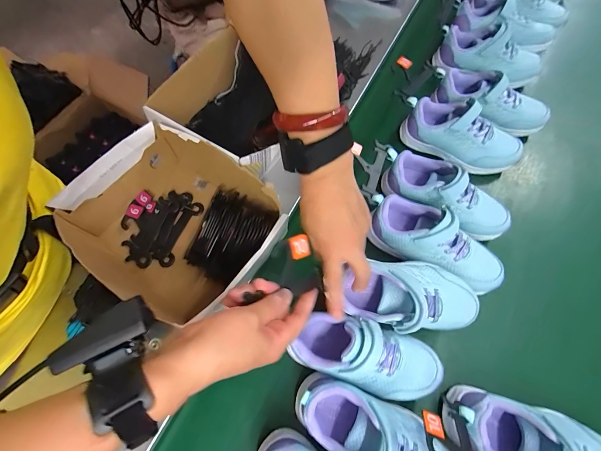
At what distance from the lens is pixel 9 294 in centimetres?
29.0

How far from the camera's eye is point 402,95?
1.602 feet

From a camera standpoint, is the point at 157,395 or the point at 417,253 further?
the point at 417,253

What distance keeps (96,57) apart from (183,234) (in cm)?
106.5

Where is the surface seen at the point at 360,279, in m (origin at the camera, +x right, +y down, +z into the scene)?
(0.063, 0.056, 0.316)

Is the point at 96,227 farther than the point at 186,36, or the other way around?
the point at 186,36

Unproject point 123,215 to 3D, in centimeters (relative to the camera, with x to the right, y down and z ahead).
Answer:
(-26.3, -1.5, 44.7)

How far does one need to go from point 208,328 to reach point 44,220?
0.264 m

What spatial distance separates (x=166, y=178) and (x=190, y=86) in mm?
459

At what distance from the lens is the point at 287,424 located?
36.1 centimetres

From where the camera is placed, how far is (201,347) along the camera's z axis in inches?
9.14

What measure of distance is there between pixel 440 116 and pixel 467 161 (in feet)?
0.294

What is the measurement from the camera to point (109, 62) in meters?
1.074

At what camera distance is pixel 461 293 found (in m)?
0.362

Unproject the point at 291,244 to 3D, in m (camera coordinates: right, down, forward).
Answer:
(-0.008, 0.019, 0.298)

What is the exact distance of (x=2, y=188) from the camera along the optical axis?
0.190 metres

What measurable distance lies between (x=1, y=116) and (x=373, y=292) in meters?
0.369

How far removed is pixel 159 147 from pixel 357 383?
0.417m

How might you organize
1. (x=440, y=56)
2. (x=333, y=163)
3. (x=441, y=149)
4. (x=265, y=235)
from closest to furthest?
(x=333, y=163)
(x=265, y=235)
(x=441, y=149)
(x=440, y=56)

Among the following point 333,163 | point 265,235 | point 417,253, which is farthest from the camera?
point 417,253

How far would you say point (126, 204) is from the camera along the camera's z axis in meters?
0.450

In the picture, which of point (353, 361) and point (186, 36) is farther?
point (186, 36)

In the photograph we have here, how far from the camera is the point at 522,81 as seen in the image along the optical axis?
0.550m
